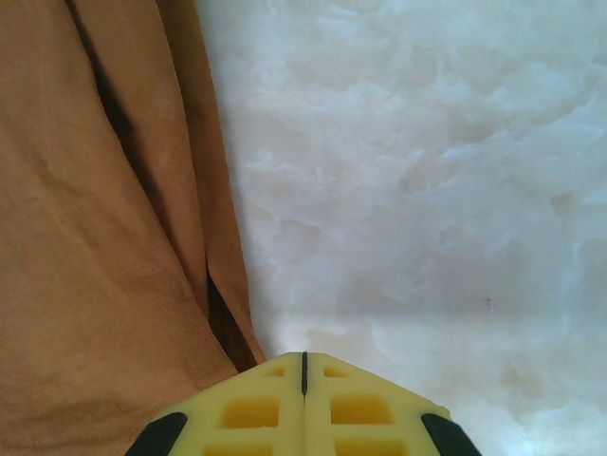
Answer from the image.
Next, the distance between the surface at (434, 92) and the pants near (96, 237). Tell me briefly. Approximately 6.2in.
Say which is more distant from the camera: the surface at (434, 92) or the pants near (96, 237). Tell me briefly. The surface at (434, 92), by depth.
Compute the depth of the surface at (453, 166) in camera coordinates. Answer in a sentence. That's 6.7in.
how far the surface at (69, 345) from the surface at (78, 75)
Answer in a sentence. The distance is about 4.2in.
